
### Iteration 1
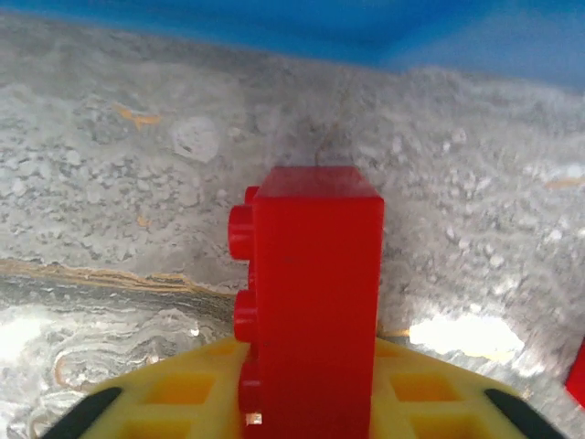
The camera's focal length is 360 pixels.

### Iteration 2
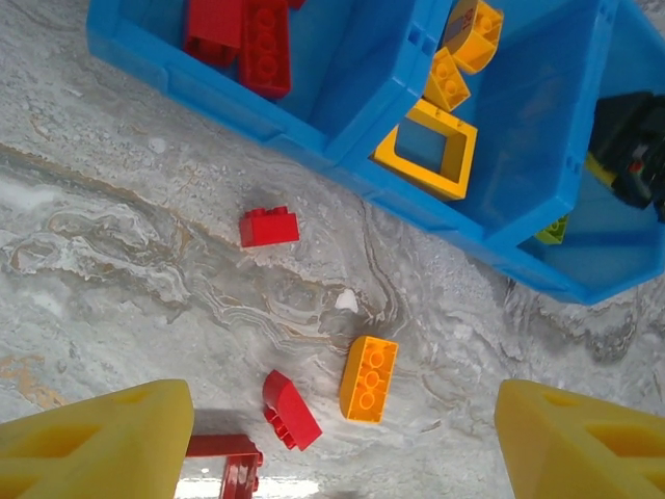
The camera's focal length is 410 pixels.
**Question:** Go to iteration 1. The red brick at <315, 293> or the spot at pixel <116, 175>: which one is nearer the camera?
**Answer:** red brick at <315, 293>

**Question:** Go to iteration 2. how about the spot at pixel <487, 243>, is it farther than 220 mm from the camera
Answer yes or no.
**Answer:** yes

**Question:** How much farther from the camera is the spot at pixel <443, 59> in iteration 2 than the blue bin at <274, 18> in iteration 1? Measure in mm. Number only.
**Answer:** 278

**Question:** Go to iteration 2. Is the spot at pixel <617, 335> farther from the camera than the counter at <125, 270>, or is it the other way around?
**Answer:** spot at pixel <617, 335>

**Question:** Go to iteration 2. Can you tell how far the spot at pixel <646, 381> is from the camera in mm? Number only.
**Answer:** 552

